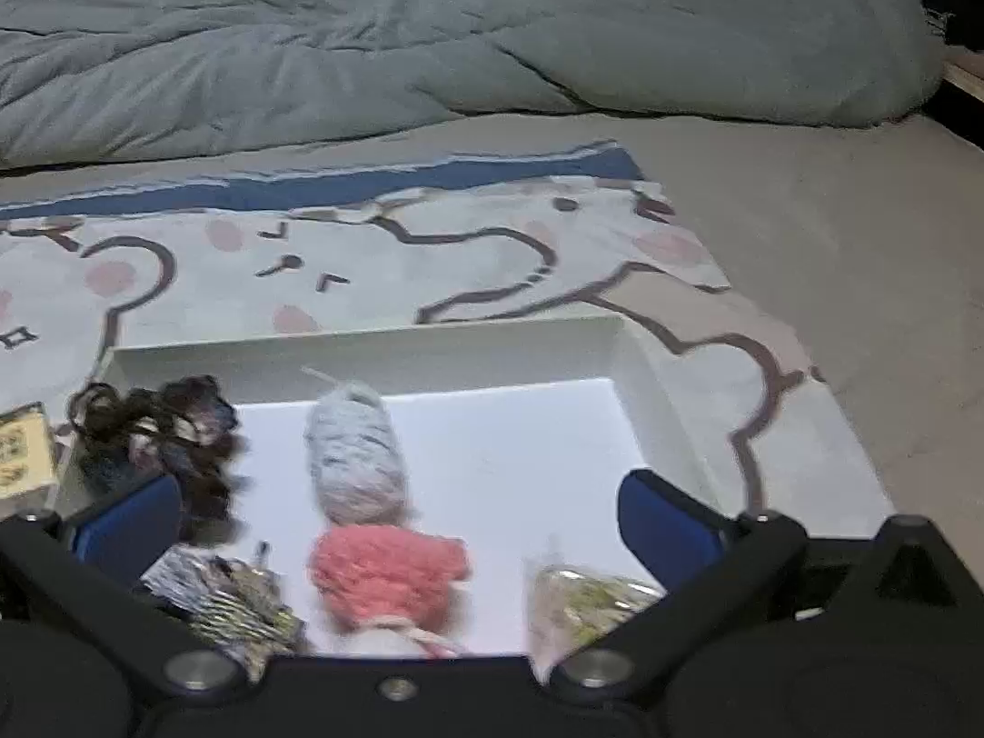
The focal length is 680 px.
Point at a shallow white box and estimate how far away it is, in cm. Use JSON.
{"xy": [650, 378], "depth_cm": 36.0}
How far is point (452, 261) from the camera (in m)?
0.53
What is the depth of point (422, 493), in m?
0.35
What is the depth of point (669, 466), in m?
0.33
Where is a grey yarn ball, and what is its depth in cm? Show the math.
Location: (356, 451)
Edges: (307, 463), (401, 449)
Apparent span = √((401 - 307)² + (463 - 449)²) = 95 px
True span ≈ 4.7 cm
Depth = focal length · true span / apparent span = 680 · 4.7 / 95 = 33.6 cm
